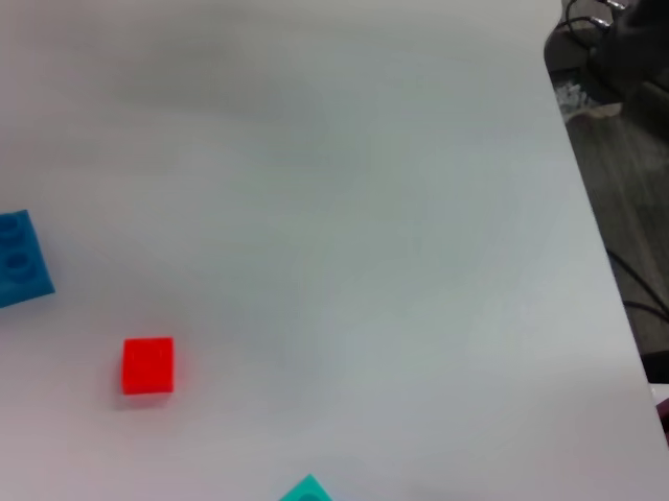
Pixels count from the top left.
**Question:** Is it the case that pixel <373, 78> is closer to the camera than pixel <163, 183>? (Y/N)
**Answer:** N

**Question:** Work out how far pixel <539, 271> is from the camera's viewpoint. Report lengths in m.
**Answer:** 0.264 m

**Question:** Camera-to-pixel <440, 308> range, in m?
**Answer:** 0.246 m

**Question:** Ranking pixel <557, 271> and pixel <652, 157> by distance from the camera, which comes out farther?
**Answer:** Pixel <652, 157>

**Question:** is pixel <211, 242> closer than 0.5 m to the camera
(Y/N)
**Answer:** Y

